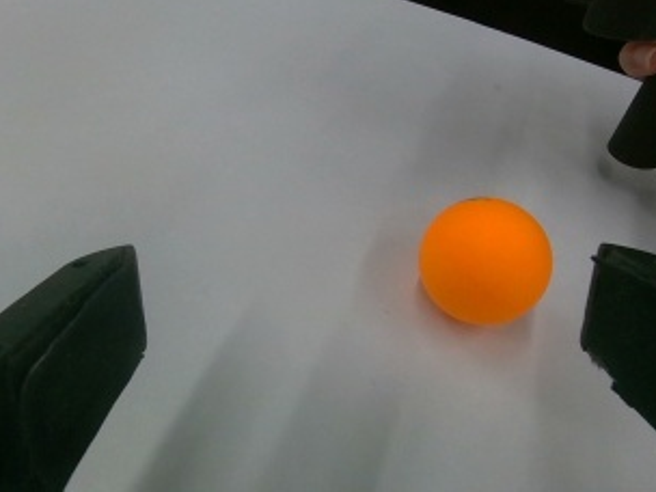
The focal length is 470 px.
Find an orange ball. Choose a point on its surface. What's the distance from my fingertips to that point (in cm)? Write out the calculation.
Where the fingertips would meet: pixel (355, 264), depth: about 11.4 cm
Orange ball: pixel (484, 249), depth: about 13.4 cm
Forward = object depth - fingertip depth = 13.4 - 11.4 = 2.0 cm
Right of the fingertips: about 3.9 cm
Down from the fingertips: about -0.3 cm
Distance = sqrt(forward^2 + right^2 + down^2) = sqrt(2.0^2 + 3.9^2 + (-0.3)^2) = 4.4 cm
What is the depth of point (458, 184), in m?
0.207
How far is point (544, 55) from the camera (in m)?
0.316
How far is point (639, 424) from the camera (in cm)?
14.2
